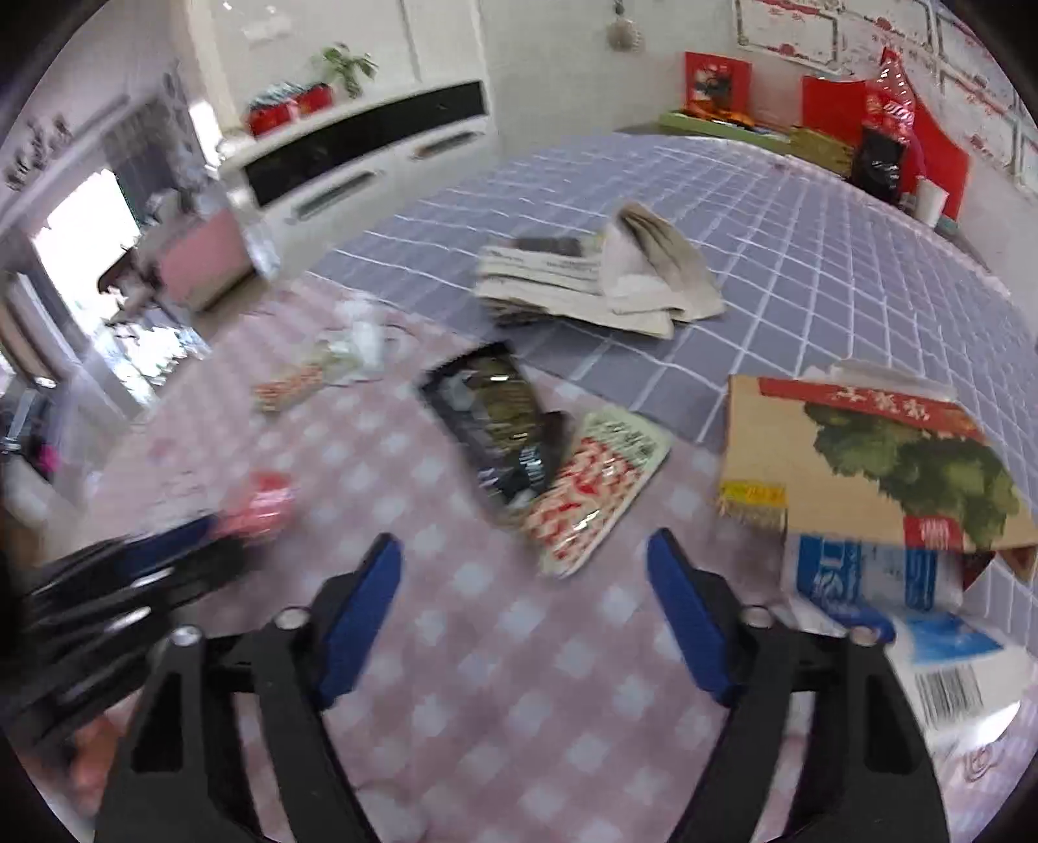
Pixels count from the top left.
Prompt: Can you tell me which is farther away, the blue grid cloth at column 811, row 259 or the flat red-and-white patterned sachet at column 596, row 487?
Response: The blue grid cloth.

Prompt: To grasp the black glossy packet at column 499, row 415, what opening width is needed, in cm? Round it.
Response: 4 cm.

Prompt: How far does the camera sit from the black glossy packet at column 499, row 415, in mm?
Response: 168 mm.

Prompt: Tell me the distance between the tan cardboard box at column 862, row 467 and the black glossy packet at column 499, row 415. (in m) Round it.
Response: 0.15 m.

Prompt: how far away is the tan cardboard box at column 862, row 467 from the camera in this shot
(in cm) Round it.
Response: 10 cm.

